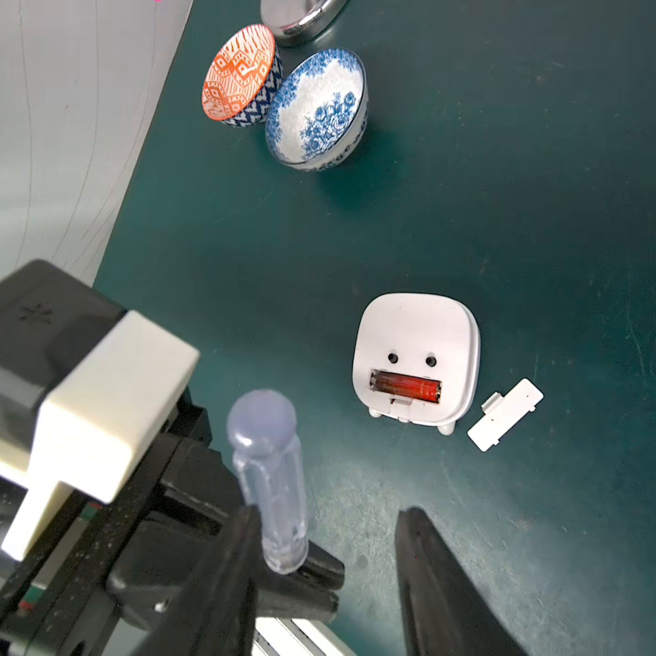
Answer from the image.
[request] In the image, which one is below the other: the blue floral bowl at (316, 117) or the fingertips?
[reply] the fingertips
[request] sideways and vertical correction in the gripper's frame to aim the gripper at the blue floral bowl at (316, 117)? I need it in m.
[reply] left: 0.005 metres and up: 0.095 metres
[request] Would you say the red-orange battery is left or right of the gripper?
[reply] right
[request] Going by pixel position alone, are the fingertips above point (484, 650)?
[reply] yes
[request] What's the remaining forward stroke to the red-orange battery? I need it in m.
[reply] 0.171 metres
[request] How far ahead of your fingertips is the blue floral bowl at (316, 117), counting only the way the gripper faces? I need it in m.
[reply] 0.377 metres
